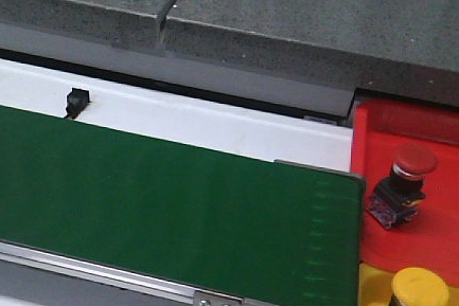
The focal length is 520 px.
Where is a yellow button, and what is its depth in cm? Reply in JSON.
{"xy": [421, 291], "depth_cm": 35.5}
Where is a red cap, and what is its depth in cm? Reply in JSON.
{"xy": [413, 158], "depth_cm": 44.9}
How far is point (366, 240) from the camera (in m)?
0.48
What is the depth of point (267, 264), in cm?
37.4
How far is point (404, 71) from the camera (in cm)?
53.4
